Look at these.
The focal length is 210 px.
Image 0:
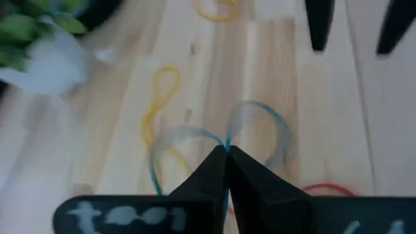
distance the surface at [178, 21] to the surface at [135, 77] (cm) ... 8.6
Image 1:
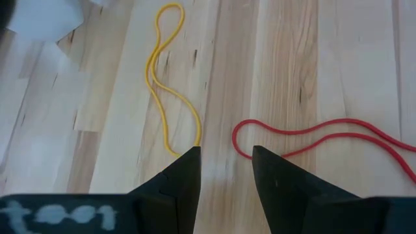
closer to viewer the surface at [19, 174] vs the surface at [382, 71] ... surface at [382, 71]
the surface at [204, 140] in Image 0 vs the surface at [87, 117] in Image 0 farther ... surface at [87, 117] in Image 0
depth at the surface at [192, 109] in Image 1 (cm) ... 16.7
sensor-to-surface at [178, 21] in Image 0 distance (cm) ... 25.4
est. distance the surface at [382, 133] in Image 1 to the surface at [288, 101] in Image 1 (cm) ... 5.6
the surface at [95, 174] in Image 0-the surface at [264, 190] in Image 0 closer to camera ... surface at [264, 190] in Image 0
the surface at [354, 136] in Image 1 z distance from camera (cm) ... 12.7
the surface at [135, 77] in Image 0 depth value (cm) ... 23.9
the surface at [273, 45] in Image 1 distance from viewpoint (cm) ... 15.9
